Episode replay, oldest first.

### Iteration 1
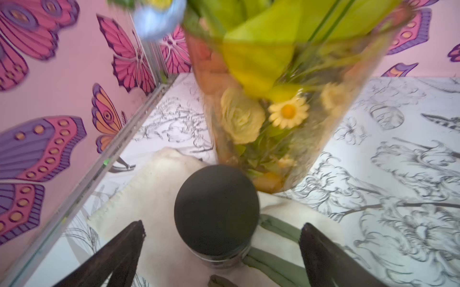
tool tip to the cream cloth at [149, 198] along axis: 91 millimetres

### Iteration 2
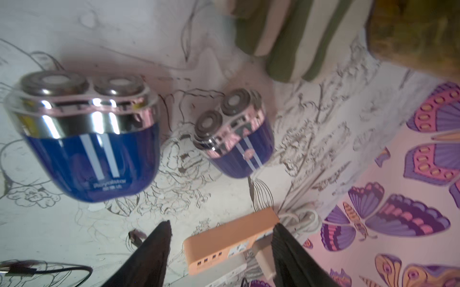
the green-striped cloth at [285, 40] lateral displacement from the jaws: Right 43 millimetres

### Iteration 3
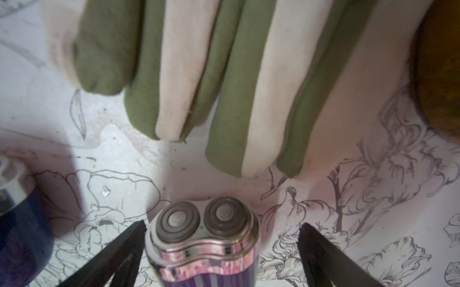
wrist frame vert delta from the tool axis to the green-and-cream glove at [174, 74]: Up 82 millimetres

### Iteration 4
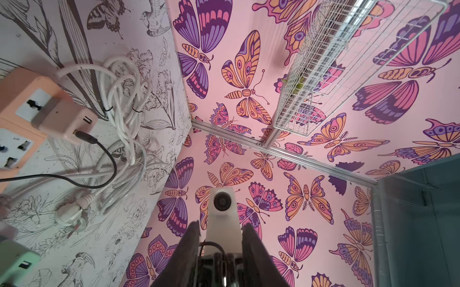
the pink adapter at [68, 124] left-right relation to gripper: Left
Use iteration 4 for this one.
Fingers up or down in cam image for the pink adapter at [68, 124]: Up
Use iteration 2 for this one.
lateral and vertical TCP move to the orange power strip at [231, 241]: Right 14 millimetres and down 141 millimetres
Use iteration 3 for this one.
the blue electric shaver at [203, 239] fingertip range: 30 millimetres
